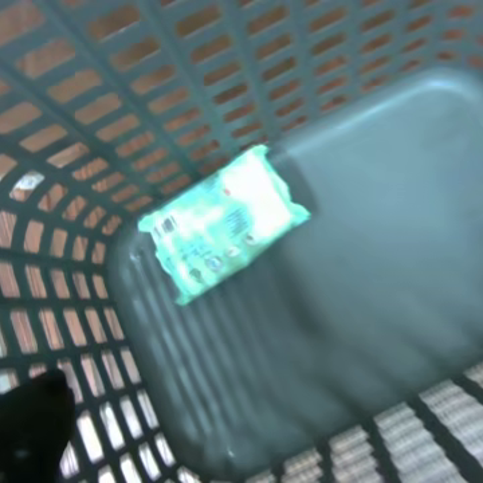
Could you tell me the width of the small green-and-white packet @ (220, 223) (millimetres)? 78 mm
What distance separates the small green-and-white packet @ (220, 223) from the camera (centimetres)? 34.7 cm
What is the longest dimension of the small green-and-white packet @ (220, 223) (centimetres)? 12.3 cm
